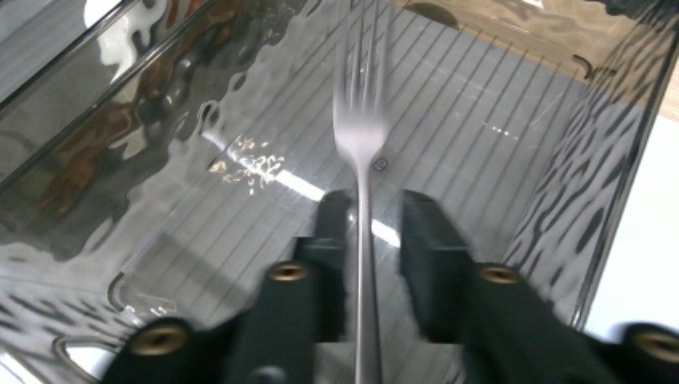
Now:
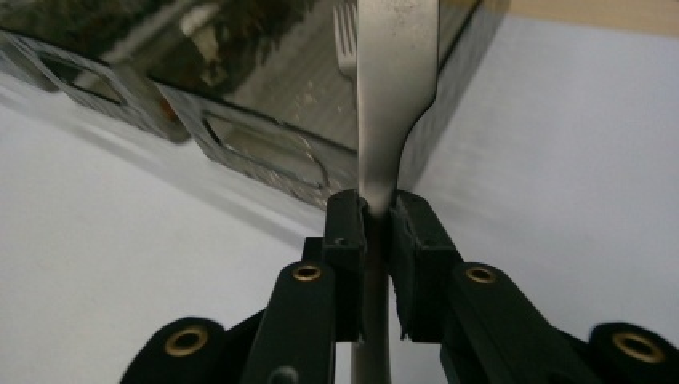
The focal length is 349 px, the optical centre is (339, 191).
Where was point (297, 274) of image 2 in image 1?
on the gripper
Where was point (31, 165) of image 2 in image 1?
out of view
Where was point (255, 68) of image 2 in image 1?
[194, 142]
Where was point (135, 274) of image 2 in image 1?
out of view
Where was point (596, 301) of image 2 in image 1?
out of view
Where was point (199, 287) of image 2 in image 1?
out of view
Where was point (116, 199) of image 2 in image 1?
out of view
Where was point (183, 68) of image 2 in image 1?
[44, 180]
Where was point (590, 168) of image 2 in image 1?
out of view
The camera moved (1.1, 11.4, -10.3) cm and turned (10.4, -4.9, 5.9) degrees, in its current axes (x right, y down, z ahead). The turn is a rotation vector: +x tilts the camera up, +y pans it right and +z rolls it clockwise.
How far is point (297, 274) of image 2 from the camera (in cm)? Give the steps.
Same point in image 1: it moves with the camera, so can't triangulate
Depth by eye ≈ 6.9 cm
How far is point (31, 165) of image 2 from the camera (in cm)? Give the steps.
Same point in image 1: out of view, so can't triangulate
Depth by eye ≈ 28.6 cm
